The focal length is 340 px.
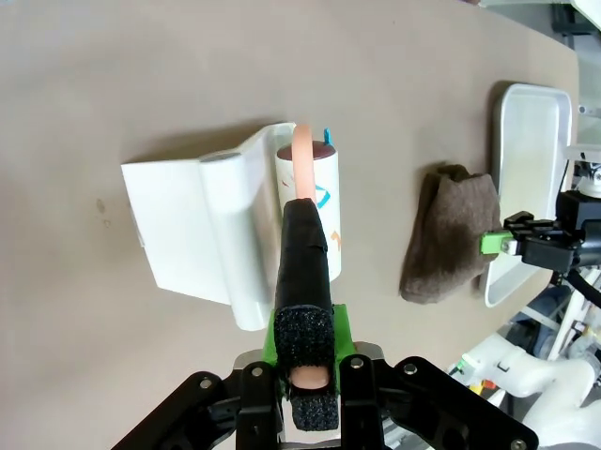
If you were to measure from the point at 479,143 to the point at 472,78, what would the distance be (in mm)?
89

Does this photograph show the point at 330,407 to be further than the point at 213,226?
No

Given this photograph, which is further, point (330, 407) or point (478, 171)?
point (478, 171)

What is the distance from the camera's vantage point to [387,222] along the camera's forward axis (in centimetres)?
36.0

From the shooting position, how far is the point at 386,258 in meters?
0.38

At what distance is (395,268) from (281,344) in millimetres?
308

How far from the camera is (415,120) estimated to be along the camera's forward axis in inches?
13.07

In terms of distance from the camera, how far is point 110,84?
189 mm

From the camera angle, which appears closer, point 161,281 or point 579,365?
point 161,281

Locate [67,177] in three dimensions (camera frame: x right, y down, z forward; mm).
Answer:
(-170, -46, 196)

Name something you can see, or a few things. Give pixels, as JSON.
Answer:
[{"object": "white plastic cover", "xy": [202, 235]}]

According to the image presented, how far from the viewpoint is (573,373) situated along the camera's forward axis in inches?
24.71

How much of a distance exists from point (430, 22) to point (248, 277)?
12.85 inches

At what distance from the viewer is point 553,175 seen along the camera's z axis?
22.14 inches

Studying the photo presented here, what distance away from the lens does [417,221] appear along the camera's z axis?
383 mm

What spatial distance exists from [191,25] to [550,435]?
3.147ft

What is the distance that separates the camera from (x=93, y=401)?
0.847 feet

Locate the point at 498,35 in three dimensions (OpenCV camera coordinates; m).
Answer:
(0.266, -0.289, 0.356)
